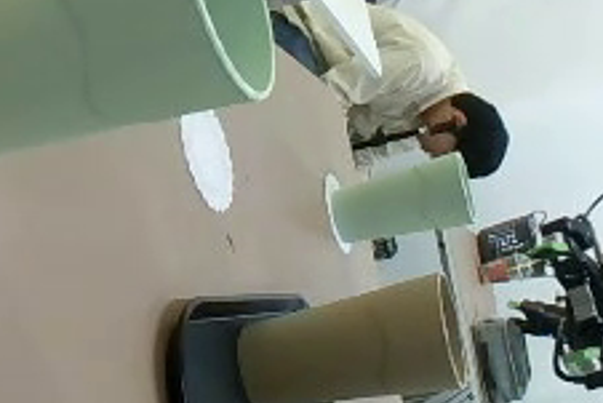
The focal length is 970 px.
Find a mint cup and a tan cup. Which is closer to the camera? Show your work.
Mint cup: at (124, 20), depth ~ 30.7 cm
Tan cup: at (385, 340), depth ~ 66.0 cm
Comparison: 30.7 < 66.0
Closer to the camera: mint cup
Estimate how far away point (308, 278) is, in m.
0.96
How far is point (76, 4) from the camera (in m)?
0.31
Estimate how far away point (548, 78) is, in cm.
351.4
